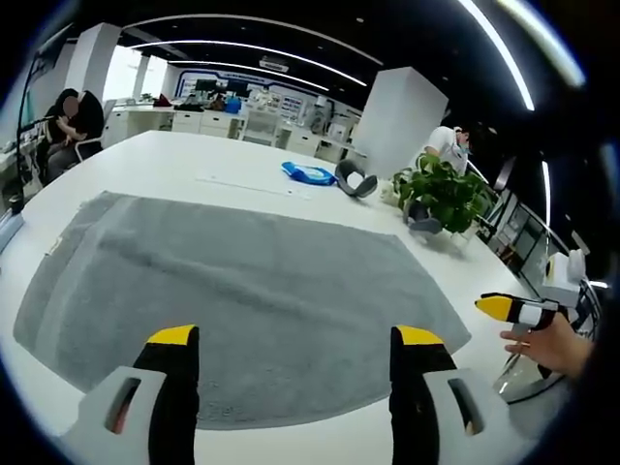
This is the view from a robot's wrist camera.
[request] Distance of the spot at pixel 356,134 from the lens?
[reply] 3643 millimetres
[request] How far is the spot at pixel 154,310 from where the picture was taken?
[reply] 157 millimetres
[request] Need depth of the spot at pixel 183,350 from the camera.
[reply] 74 millimetres
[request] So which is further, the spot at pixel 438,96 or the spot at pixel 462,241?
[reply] The spot at pixel 438,96
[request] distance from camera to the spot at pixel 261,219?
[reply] 367 millimetres
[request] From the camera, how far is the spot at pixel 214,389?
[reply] 122 millimetres
